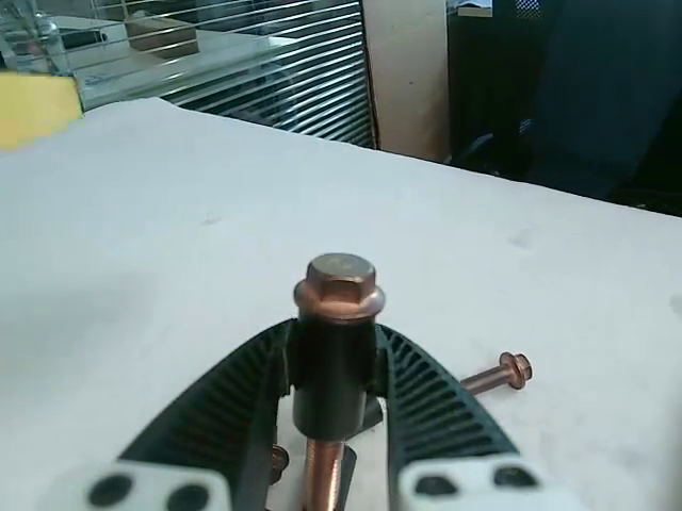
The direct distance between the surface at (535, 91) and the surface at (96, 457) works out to five hundred twenty-three millimetres.
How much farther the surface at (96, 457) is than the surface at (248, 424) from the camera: one hundred fifty-eight millimetres.
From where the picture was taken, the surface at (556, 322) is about three hundred twenty-three millimetres away.
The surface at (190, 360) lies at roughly three hundred three millimetres from the camera.
